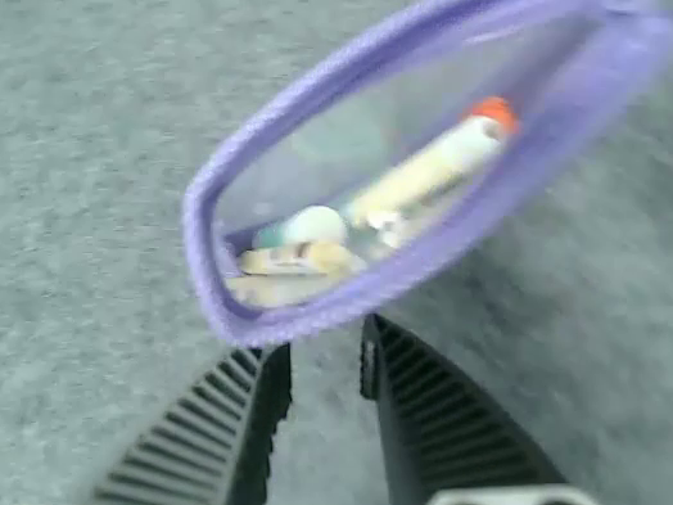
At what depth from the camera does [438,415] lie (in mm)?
98

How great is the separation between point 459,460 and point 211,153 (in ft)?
0.900

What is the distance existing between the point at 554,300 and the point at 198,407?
234mm

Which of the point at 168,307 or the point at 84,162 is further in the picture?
the point at 84,162

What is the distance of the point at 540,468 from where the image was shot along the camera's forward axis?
0.270 feet

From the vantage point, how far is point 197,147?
33.3cm

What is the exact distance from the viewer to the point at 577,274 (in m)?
0.294

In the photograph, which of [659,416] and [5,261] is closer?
[659,416]

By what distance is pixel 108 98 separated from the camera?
13.68 inches

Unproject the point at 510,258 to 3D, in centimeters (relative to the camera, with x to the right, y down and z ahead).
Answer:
(8.9, 0.3, 29.9)

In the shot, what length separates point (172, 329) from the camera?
29.7cm

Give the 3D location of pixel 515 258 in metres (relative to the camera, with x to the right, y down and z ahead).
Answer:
(0.092, 0.003, 0.298)

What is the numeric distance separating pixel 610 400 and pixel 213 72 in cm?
28.0

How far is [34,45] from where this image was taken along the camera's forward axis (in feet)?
1.196

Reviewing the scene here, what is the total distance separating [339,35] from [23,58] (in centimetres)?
19.8

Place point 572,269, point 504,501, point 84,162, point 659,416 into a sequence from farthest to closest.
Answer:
point 84,162 > point 572,269 > point 659,416 > point 504,501

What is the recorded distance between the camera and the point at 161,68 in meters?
0.353

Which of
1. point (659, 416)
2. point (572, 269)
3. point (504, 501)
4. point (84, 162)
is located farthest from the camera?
point (84, 162)

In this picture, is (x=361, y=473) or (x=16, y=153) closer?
(x=361, y=473)

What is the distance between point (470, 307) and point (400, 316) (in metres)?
0.036

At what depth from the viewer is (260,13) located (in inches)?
14.29

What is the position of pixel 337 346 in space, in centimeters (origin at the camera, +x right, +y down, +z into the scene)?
(0.0, 4.7, 28.9)

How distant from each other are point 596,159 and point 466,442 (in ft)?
0.874
